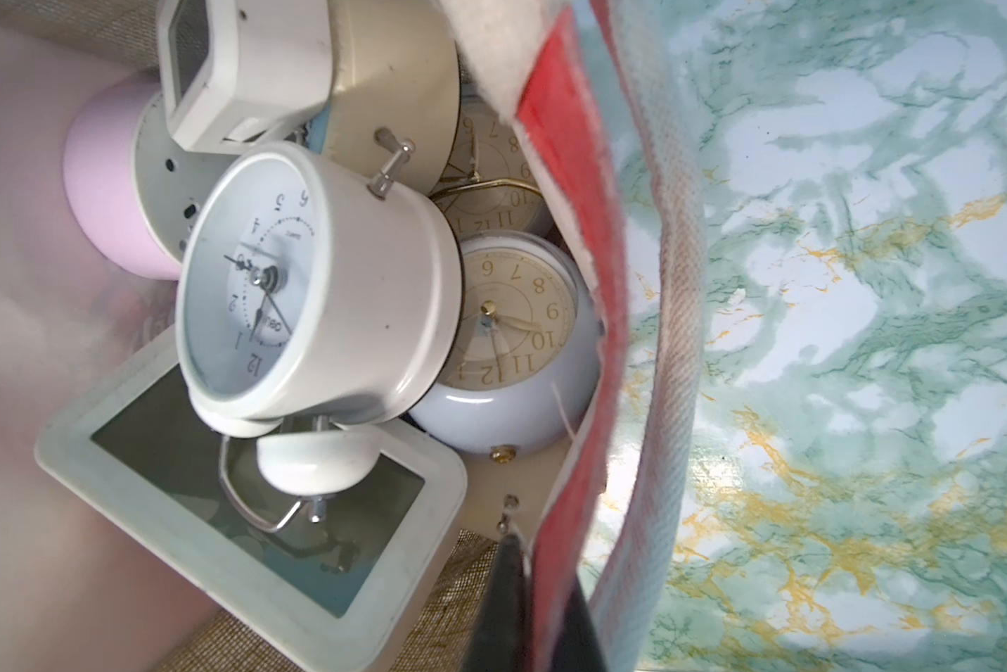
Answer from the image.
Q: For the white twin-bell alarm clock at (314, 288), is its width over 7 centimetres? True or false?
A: True
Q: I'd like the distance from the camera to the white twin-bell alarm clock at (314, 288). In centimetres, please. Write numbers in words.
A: Twelve centimetres
